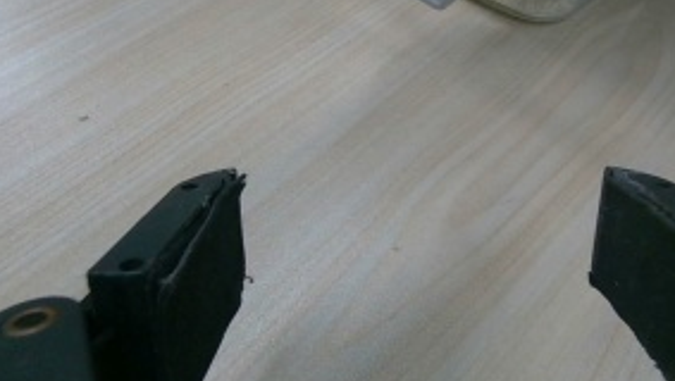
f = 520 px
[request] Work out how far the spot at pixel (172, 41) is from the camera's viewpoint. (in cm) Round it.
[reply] 18
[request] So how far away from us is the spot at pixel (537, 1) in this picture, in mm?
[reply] 181
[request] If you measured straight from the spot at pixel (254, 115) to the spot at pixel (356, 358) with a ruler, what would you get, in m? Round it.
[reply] 0.08
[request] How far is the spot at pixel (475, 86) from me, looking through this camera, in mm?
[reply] 174
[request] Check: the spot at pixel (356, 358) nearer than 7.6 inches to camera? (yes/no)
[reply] yes
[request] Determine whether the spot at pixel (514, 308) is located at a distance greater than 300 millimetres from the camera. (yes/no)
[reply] no
